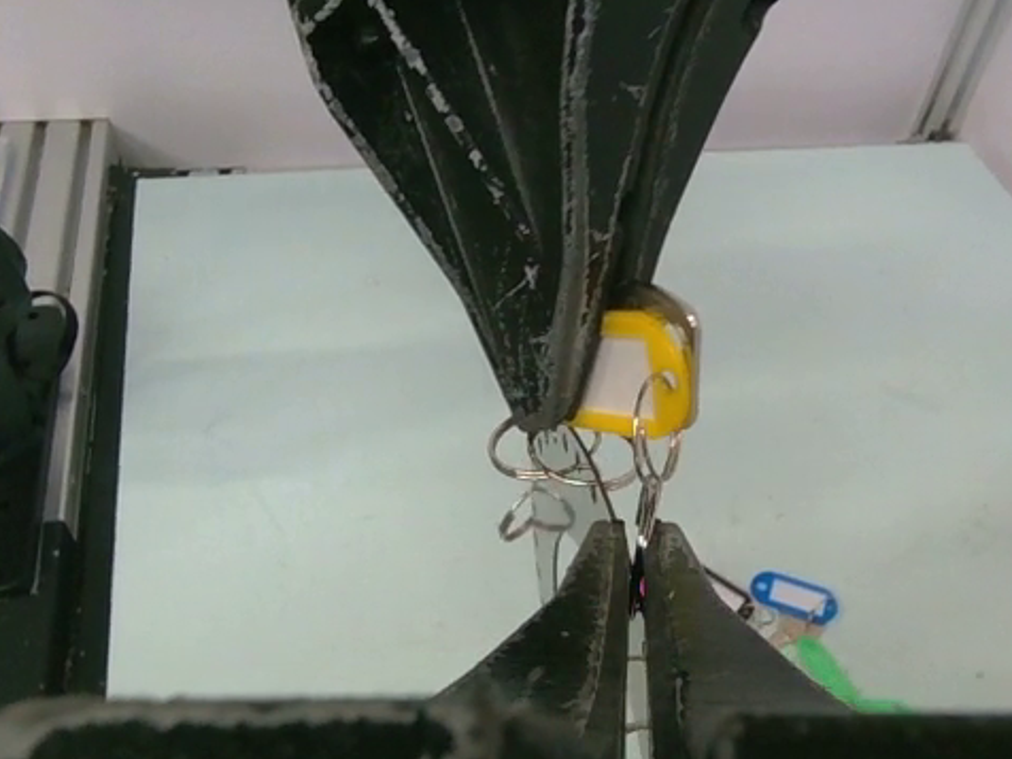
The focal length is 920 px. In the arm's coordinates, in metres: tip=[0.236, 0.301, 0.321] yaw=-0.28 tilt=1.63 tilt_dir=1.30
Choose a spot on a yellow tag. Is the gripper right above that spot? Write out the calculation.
Yellow tag: at (643, 383)
Where the gripper would land: below the image
Gap right in the image ~ -0.002 m
Gap up in the image ~ 0.023 m
Image right, in the arm's axes = (cos(yaw), sin(yaw)) = (cos(-0.28), sin(-0.28)) = (0.961, -0.276)
Image up, in the arm's axes = (-sin(yaw), cos(yaw)) = (0.276, 0.961)
Move = gap right * image right + gap up * image up = -0.002 * (0.961, -0.276) + 0.023 * (0.276, 0.961) = (0.004, 0.023) m
New position = tip + move = (0.236, 0.301) + (0.004, 0.023) = (0.240, 0.324) m
Distance to move = sqrt(0.004**2 + 0.023**2) = 0.023 m
Lined up (within 0.02 m)? 0.023 >= 0.02, so no
